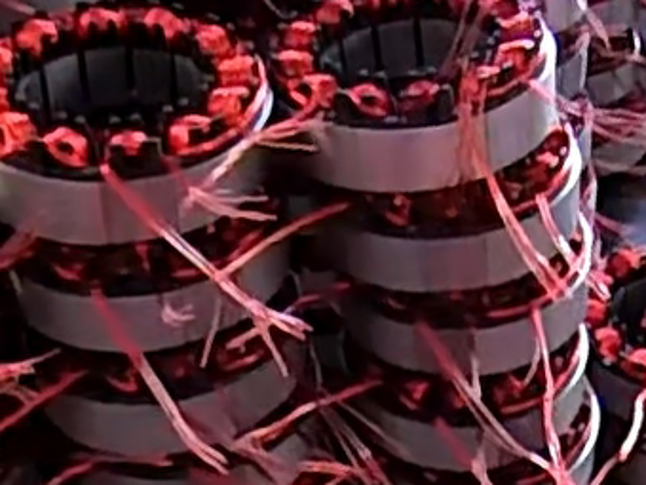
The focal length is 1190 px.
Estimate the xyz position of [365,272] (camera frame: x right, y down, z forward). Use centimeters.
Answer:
(1.4, 1.0, 37.5)

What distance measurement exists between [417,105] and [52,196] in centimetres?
10.2

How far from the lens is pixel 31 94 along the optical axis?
14.17 inches

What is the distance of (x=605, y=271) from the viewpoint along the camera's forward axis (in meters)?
0.51

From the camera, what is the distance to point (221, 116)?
1.087 ft

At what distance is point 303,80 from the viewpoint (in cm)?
34.9

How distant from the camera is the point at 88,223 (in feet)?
1.07

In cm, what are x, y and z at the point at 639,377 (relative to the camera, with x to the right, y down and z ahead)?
(12.5, 5.3, 46.1)

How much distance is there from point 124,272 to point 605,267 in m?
0.25

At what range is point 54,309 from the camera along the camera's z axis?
35.5 cm

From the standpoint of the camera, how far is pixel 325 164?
35.4 centimetres

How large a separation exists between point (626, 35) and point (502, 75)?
34.1cm

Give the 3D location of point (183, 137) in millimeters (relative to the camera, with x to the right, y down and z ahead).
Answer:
(-37, -28, 325)

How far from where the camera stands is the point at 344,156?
35.5 centimetres

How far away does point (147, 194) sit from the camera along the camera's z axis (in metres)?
0.32
